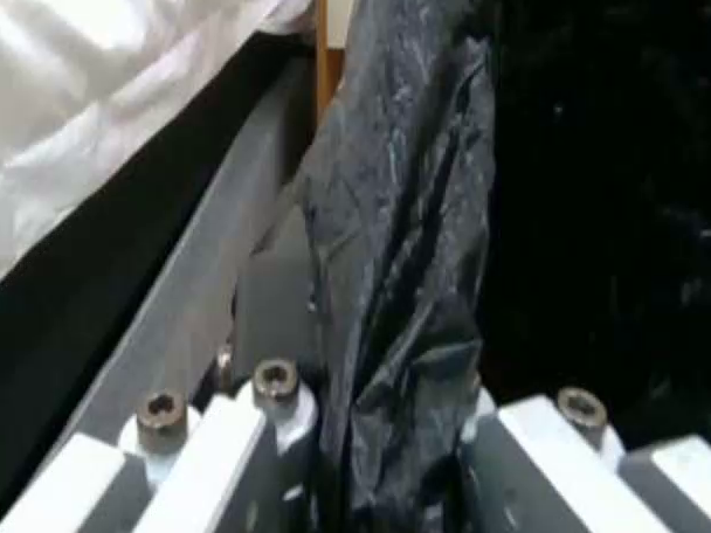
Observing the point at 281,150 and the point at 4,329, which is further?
the point at 281,150

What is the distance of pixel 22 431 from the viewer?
1.210ft

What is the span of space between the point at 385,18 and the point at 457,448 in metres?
0.064

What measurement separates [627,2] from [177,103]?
0.325 meters

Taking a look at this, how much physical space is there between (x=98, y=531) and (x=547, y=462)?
6.1 cm

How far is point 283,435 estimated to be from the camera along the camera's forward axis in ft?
0.309

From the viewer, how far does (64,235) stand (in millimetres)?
387

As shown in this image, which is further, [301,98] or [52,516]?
[301,98]

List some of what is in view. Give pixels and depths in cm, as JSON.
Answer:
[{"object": "glossy black bag", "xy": [605, 120], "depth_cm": 17.8}]

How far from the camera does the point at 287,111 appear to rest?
85.5 cm

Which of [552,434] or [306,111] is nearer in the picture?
[552,434]

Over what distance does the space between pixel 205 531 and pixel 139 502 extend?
0.019m

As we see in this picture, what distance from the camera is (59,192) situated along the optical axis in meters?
0.297

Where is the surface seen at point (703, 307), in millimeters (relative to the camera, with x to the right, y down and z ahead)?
(107, 9, 194)

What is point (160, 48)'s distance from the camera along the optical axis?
373 millimetres

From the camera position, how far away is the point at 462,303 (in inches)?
4.10

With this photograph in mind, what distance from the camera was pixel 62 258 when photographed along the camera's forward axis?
0.390 metres

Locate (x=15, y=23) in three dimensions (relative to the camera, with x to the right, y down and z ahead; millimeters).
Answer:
(-155, -83, 237)
